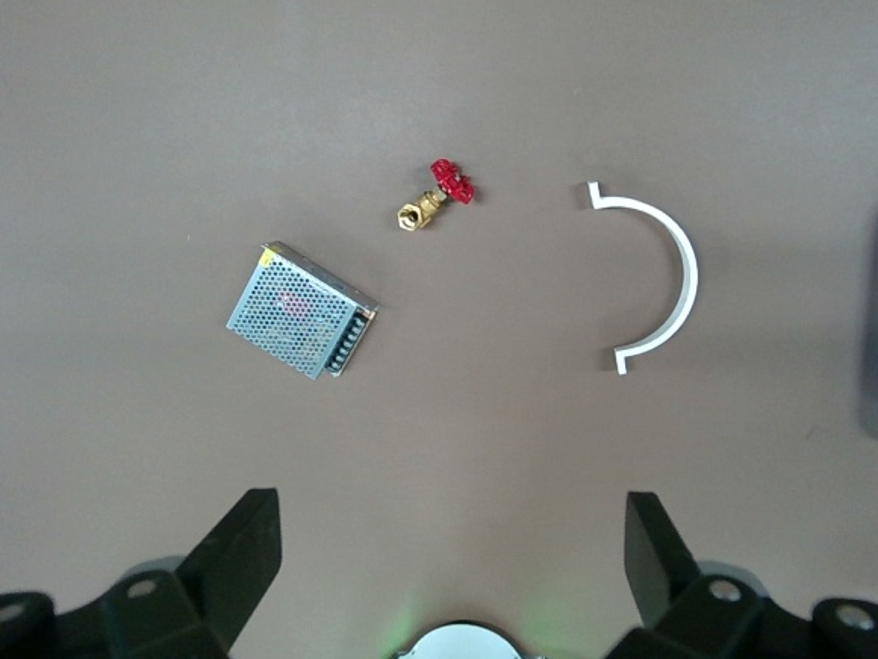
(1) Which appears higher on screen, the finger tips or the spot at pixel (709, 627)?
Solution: The finger tips are higher in the image.
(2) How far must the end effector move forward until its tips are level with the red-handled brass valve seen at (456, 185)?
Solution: Roughly 41.0 centimetres ahead of the tips.
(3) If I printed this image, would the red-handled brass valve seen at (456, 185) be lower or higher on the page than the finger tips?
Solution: In the image, the red-handled brass valve seen at (456, 185) appears higher than the finger tips.
